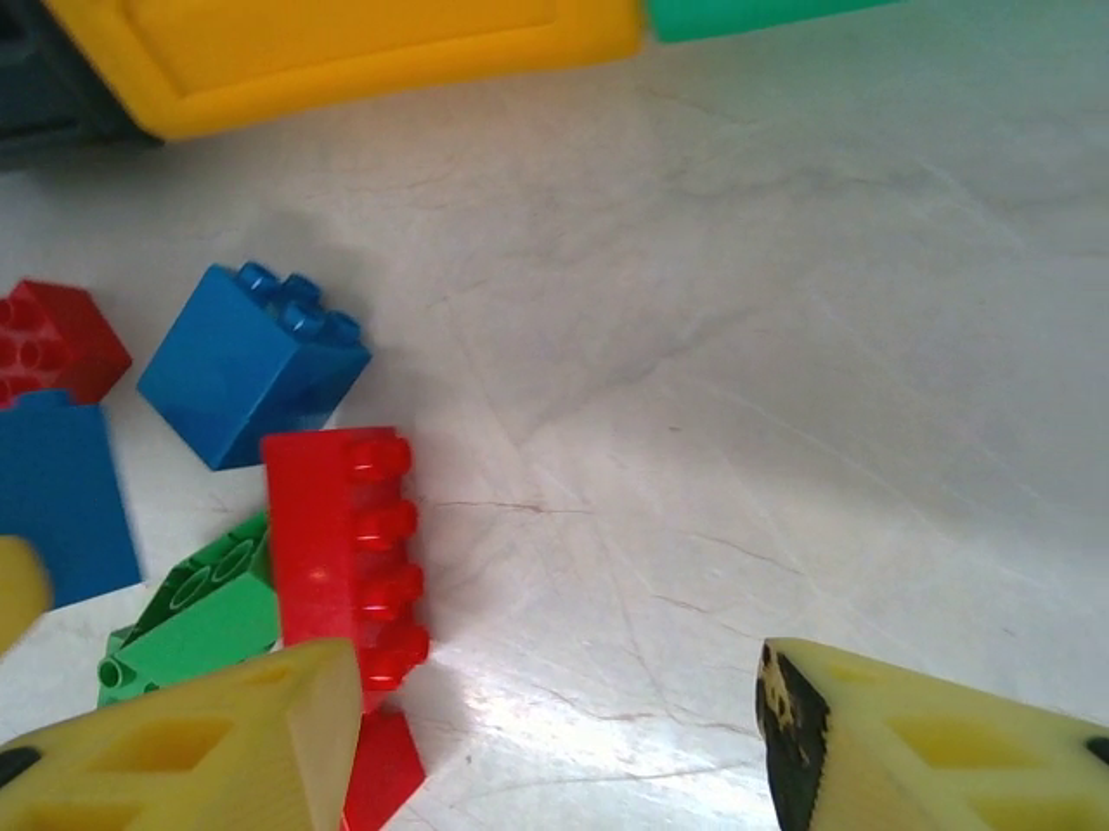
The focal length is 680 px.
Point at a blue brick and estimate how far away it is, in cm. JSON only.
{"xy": [255, 362], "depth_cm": 15.5}
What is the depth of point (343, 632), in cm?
14.9
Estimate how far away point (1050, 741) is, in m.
0.063
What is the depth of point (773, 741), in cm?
8.7
